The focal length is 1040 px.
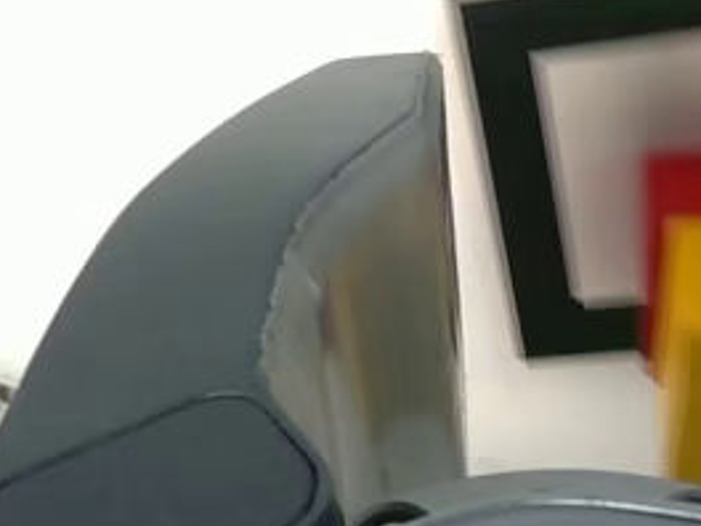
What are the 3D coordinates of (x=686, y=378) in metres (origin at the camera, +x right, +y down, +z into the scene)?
(0.063, 0.021, 0.193)

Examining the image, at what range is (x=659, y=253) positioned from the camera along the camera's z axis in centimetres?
22.3

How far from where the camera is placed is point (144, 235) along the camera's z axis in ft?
0.306

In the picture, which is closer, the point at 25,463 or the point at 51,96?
the point at 25,463

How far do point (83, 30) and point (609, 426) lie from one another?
0.180 metres

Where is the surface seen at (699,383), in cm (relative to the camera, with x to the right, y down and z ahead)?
(6.6, 2.2, 19.3)

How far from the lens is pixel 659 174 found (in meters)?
0.240

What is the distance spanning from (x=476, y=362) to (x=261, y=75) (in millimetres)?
100

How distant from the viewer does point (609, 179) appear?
0.256 m

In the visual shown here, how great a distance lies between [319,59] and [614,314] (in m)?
0.104

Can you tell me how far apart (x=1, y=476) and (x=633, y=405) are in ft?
0.788

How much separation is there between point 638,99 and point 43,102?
0.155 m

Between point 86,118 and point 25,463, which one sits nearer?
point 25,463

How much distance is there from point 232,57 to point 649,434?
0.513 feet

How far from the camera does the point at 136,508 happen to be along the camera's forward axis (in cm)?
7.2

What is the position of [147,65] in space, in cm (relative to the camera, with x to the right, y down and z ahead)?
(-5.2, -5.1, 26.7)

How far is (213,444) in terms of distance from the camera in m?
0.074

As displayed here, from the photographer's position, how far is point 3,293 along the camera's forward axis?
1.042 ft

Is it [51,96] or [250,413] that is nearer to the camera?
[250,413]

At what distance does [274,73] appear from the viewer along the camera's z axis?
0.855 feet

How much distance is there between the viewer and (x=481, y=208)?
26.8 cm
